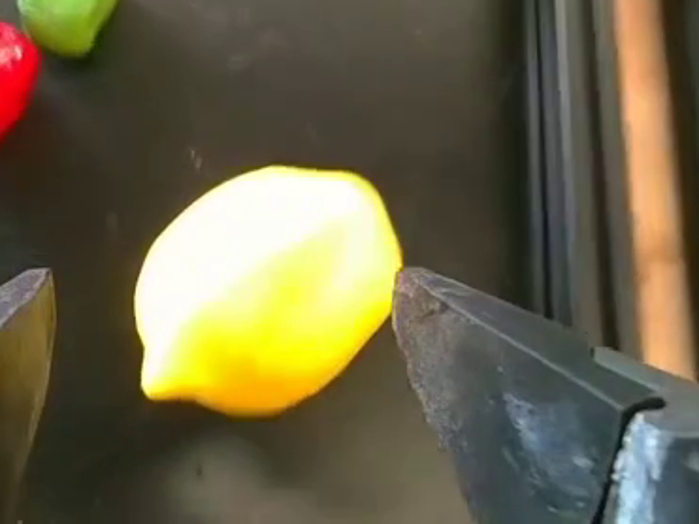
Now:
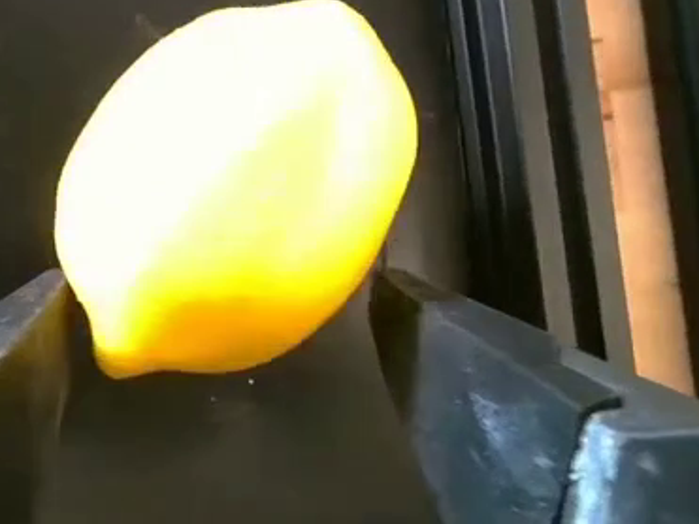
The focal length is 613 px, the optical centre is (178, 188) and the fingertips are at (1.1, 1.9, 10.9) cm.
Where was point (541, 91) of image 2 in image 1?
[593, 252]
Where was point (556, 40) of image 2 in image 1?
[606, 216]
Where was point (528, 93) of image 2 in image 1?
[582, 250]
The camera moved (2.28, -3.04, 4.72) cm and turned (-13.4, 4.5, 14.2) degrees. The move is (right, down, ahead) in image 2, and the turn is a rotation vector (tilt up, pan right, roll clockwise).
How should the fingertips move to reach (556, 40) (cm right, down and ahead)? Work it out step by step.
In image 1: (606, 216)
Lens distortion: small
Without the rotation = (606, 216) rotated by (13.4, -4.5, -14.2) degrees = (528, -25)
Disparity in y = -25 - 40 = -65 px
Pixels from centre = -25 - 188 = -213 px
Depth = (focal length * move down - pixels from centre * move ahead) / disparity = (613 * (-3.04) - (-213) * 4.72) / (-65) = (-1863.52 - (-1005.36)) / (-65) = -858.16 / (-65) = 13.2 cm
Right of the camera = (x - centre x) * depth / focal length = (556 - 178) * 13.2 / 613 = 8.1 cm
Down from the camera = (y - centre y) * depth / focal length = (40 - 188) * 13.2 / 613 = -3.2 cm
From the fingertips = (right, down, depth) - fingertips = (8.1, -3.2, 13.2) - (1.1, 1.9, 10.9) = (7.0, -5.1, 2.3) cm
Is that point where the fingertips would close? no
